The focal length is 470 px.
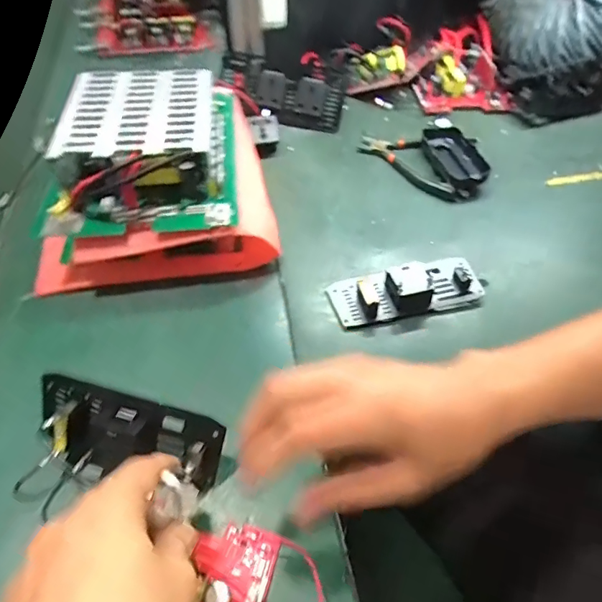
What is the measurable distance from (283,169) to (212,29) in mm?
461

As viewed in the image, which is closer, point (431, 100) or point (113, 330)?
point (113, 330)

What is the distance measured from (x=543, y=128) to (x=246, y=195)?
44.5 centimetres

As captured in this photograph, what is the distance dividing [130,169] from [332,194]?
0.23m

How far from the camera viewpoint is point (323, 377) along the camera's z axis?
250mm

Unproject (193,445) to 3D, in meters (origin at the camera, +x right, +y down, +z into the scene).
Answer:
(-0.075, 0.100, 0.325)

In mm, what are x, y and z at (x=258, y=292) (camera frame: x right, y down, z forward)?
(-42, -9, 465)

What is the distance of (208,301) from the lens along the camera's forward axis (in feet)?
1.49

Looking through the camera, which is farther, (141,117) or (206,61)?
(206,61)

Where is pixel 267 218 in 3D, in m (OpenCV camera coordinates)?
(-0.033, -0.083, 0.468)

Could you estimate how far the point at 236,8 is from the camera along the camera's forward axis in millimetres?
610

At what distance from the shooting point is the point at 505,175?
57.5 cm

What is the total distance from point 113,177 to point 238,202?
0.379ft

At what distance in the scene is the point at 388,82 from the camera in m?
0.65

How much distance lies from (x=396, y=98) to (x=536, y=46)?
0.19 metres

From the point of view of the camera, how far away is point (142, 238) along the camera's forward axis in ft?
1.41

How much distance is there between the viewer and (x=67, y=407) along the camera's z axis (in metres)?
0.33

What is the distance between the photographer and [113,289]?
453mm

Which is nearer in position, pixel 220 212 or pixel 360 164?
pixel 220 212

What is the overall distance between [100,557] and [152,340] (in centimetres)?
26.1

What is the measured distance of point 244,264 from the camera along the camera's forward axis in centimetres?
49.0

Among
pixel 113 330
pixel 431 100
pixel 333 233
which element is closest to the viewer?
pixel 113 330

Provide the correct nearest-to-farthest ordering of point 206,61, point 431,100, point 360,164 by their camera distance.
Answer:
1. point 360,164
2. point 431,100
3. point 206,61
